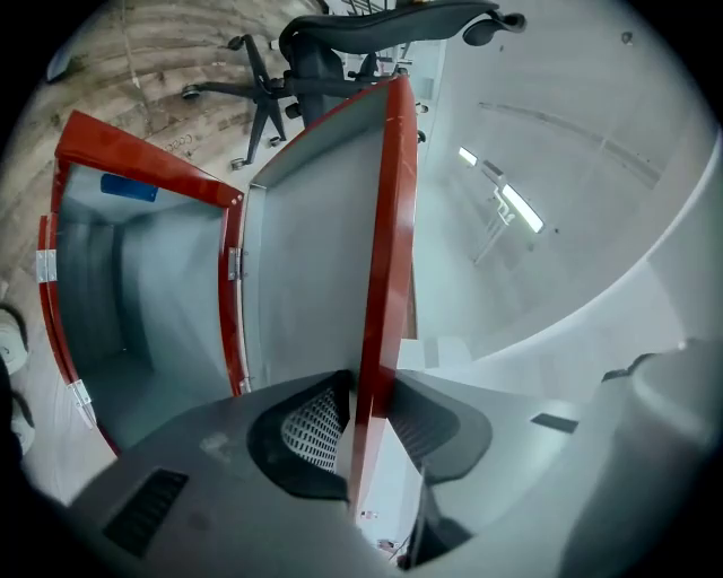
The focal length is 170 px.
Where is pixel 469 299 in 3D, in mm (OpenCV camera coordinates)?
(1873, 216, 2780)

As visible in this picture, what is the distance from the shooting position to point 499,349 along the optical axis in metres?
1.541

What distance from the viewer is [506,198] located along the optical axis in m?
2.231

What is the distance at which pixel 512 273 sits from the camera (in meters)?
2.503

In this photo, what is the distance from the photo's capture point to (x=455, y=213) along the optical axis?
428.2cm

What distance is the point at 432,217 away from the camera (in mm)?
4138

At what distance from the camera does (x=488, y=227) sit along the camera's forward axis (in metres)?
2.766

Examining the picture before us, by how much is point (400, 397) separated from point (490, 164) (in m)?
4.365

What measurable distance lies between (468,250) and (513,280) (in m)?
1.277

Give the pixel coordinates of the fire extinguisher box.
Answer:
(136, 326)

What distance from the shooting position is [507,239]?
2648 millimetres

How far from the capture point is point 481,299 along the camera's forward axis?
278.1cm

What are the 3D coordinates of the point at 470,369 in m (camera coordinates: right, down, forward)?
(1.527, 1.187, 2.101)

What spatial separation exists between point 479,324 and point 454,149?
524.2 centimetres

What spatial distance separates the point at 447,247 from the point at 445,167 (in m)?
3.438

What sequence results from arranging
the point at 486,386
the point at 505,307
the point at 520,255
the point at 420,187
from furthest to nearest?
the point at 420,187 → the point at 505,307 → the point at 520,255 → the point at 486,386

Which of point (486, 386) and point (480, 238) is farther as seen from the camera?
point (480, 238)

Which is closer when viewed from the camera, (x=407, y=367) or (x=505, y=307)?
(x=407, y=367)
